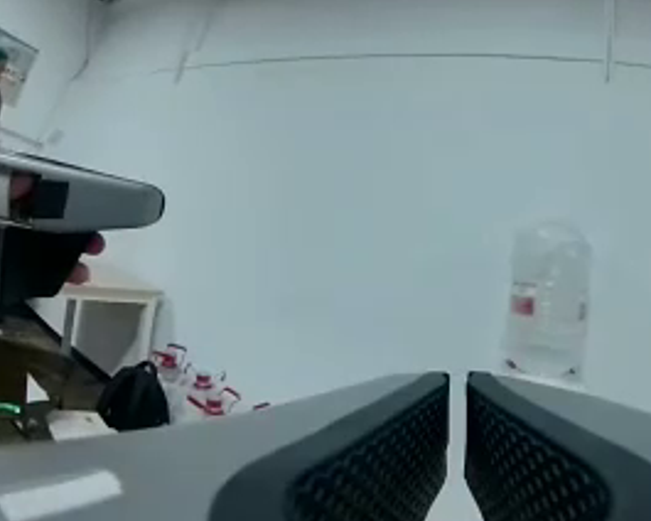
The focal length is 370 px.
Prompt: Compute the depth of the bottle at (546,303) in camera coordinates. (Unit: m) Digits only.
Response: 0.95

Prompt: Would you say the spot at pixel (539,298) or the spot at pixel (497,79) is farther from the camera?
Response: spot at pixel (497,79)

Prompt: Who's closer to the camera, the spot at pixel (190,347) or the spot at pixel (480,283)?
Response: spot at pixel (480,283)

